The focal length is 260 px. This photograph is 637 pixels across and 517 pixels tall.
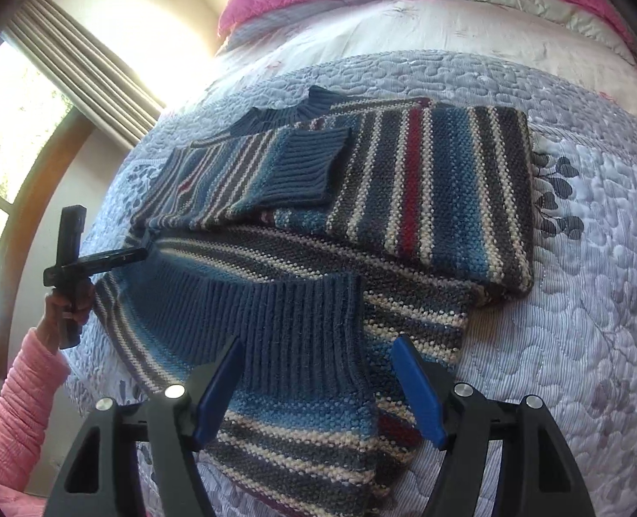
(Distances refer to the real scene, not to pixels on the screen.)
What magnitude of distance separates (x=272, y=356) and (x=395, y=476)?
0.374 feet

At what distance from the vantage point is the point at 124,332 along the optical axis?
27.2 cm

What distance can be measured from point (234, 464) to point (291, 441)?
0.161 ft

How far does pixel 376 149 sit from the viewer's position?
0.704ft

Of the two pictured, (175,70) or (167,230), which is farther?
(175,70)

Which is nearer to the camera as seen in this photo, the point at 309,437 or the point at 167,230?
the point at 309,437

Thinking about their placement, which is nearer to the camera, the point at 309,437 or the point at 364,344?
the point at 309,437

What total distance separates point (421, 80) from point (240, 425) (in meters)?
0.384

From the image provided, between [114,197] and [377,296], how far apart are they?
0.664 m

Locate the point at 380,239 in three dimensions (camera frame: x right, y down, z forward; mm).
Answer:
(42, -13, 173)

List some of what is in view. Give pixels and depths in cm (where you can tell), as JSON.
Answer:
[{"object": "curtained window", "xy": [18, 105]}, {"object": "sweater", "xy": [439, 183], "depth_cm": 17.6}, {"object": "ribbed blue cuff", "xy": [305, 328], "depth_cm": 16.6}, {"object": "collar", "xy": [284, 110], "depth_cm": 34.4}]

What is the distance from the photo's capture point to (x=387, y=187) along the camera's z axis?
0.645ft

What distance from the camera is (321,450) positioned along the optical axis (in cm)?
11.5

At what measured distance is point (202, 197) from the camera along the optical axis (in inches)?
12.01

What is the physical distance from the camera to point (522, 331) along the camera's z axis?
0.417 ft

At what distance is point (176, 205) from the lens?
1.127 feet

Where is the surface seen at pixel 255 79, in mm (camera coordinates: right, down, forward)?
(-129, -367, 438)

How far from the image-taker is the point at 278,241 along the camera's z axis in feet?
0.738
